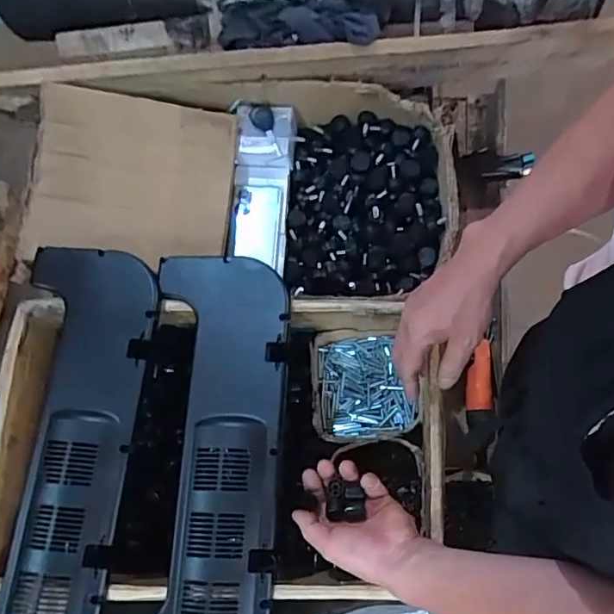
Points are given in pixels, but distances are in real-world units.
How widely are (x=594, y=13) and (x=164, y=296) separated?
2.354ft

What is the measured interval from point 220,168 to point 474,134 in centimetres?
46.9

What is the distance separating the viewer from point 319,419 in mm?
684

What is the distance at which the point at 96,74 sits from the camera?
0.828 meters

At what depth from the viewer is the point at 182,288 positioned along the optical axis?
0.680 m

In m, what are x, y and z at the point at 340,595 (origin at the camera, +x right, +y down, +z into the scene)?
(0.037, 0.313, 0.523)

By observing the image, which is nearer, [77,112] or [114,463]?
[114,463]

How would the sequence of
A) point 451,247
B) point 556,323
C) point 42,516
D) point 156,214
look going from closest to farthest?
point 556,323 → point 42,516 → point 451,247 → point 156,214

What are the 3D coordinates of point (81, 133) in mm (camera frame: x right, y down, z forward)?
(-307, -230, 820)

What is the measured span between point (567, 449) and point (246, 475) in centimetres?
33.9

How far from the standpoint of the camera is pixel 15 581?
21.72 inches

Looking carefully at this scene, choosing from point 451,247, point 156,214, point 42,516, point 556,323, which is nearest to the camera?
point 556,323

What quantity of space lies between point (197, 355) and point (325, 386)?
0.603ft

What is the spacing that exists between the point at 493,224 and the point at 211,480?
15.68 inches

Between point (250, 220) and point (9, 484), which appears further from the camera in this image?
point (250, 220)

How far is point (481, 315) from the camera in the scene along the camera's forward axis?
1.649 feet

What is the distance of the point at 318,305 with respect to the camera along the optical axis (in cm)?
65.1

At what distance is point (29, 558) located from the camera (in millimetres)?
557

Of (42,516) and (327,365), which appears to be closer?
(42,516)

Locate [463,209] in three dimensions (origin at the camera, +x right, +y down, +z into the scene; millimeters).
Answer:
(275, -160, 908)

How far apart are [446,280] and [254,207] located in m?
0.394

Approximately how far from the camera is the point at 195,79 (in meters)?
0.824

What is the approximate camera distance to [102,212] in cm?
78.3
